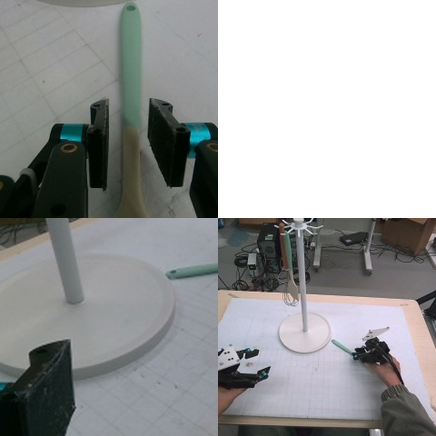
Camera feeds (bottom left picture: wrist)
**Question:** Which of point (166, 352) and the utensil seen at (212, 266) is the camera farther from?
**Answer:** The utensil seen at (212, 266)

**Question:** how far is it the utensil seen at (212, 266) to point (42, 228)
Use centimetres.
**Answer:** About 205.6cm

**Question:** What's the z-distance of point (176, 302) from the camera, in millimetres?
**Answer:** About 332mm

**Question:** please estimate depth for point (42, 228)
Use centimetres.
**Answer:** About 225.1cm

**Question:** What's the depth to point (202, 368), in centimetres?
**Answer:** About 25.3cm

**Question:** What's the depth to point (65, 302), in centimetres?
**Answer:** About 33.4cm

